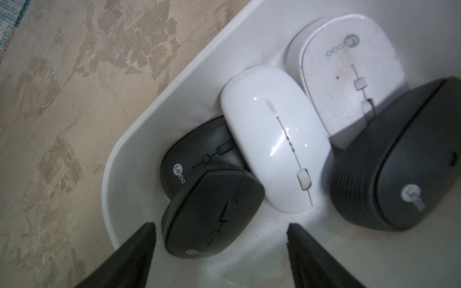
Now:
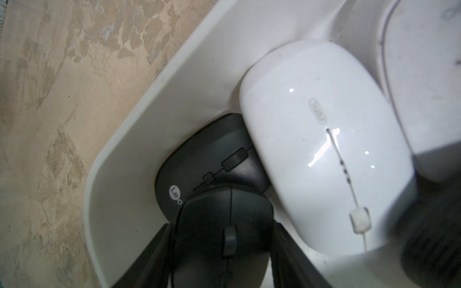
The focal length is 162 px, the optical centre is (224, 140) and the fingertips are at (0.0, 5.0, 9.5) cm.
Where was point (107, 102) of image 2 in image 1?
[112, 110]
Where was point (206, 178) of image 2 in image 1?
[204, 159]
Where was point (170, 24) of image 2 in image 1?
[172, 50]
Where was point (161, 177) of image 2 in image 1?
[168, 158]
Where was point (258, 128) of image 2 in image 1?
[235, 120]
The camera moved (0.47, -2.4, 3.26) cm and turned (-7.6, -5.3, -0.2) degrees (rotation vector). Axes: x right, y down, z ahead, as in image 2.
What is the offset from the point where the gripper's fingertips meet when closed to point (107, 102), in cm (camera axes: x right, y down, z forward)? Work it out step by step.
In image 1: (112, 110)
Lens distortion: small
Corrected for the turn = (112, 110) rotated by (7.6, 5.3, 0.2) degrees = (130, 89)
Disparity in x = 130 - 107 = 23 px
Pixels from centre = 130 - 224 = -94 px
Depth = (focal length * move right - pixels from centre * move ahead) / disparity = (162 * 0.47 - (-94) * 3.26) / 23 = (76.14 - (-306.44)) / 23 = 382.58 / 23 = 16.6 cm
Right of the camera ~ -12.0 cm
Down from the camera ~ -3.6 cm
From the fingertips = (right, down, depth) - fingertips = (-12.0, -3.6, 16.6) - (0.0, 5.0, 9.5) = (-12.0, -8.6, 7.1) cm
Is that point where the fingertips would close? no
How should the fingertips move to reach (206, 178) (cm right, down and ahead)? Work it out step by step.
In image 1: (204, 159)
Lens distortion: small
Corrected for the turn = (204, 159) rotated by (7.6, 5.3, 0.2) degrees = (219, 137)
Disparity in y = 137 - 178 = -41 px
Pixels from centre = 137 - 140 = -3 px
Depth = (focal length * move down - pixels from centre * move ahead) / disparity = (162 * (-2.4) - (-3) * 3.26) / (-41) = (-388.8 - (-9.78)) / (-41) = -379.02 / (-41) = 9.2 cm
Right of the camera = (x - centre x) * depth / focal length = (206 - 224) * 9.2 / 162 = -1.0 cm
Down from the camera = (y - centre y) * depth / focal length = (178 - 140) * 9.2 / 162 = 2.2 cm
From the fingertips = (right, down, depth) - fingertips = (-1.0, 2.2, 9.2) - (0.0, 5.0, 9.5) = (-1.0, -2.8, -0.3) cm
Is that point where the fingertips would close? no
